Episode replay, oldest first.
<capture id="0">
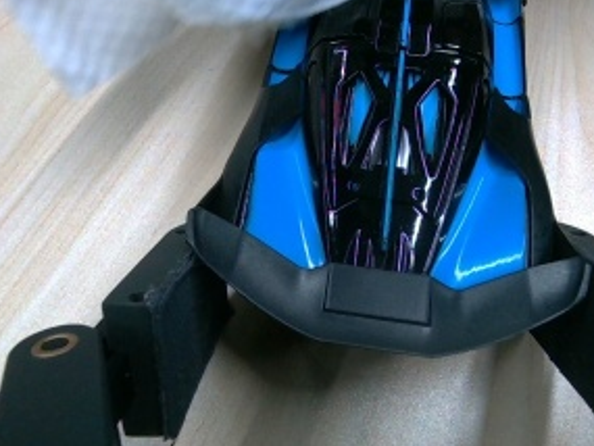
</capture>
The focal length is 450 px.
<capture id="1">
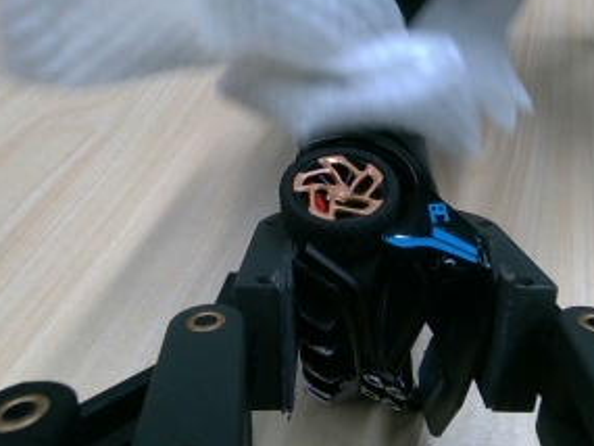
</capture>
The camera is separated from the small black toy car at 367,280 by 78 mm.
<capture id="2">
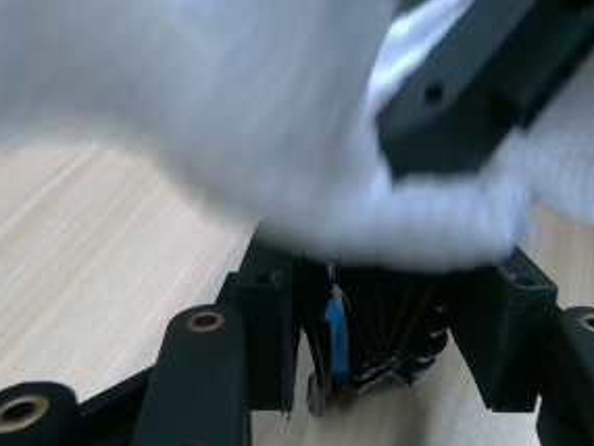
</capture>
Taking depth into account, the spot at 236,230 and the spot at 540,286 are 117 mm apart.
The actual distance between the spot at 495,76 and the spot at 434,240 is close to 25 mm.
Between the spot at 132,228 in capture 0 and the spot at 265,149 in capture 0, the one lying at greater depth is the spot at 132,228 in capture 0.
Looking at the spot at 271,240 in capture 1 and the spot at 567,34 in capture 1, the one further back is the spot at 567,34 in capture 1.
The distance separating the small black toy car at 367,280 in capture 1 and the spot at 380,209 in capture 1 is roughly 13 mm.
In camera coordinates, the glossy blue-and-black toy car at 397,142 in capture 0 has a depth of 78 mm.
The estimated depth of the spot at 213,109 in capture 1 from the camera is 209 mm.
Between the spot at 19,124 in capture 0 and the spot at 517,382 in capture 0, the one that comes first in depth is the spot at 517,382 in capture 0.
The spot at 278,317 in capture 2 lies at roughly 72 mm from the camera.
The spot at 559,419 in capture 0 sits 90 mm from the camera.
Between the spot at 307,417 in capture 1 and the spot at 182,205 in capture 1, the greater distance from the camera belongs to the spot at 182,205 in capture 1.
